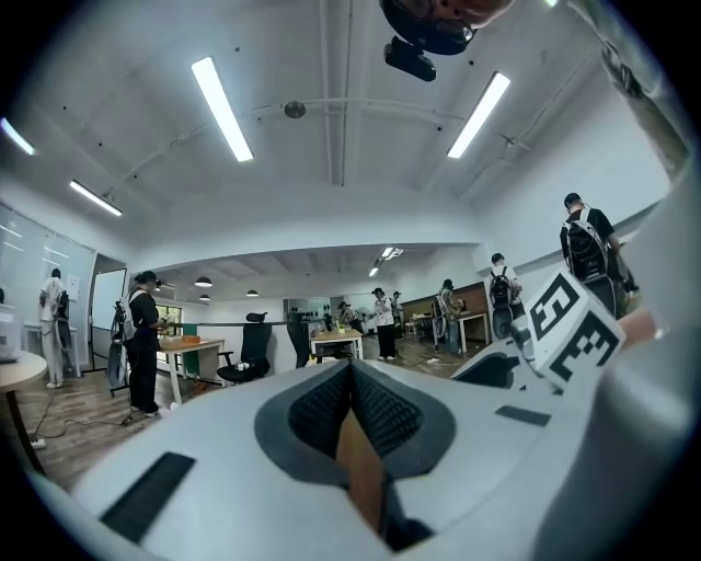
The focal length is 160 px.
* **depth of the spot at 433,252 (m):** 4.92
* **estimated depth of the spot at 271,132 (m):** 1.77
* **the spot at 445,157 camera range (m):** 2.08
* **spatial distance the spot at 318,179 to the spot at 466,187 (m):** 2.91
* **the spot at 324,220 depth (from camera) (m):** 2.70
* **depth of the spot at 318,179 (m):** 2.82
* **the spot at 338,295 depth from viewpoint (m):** 5.44
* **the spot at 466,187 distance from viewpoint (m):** 2.63
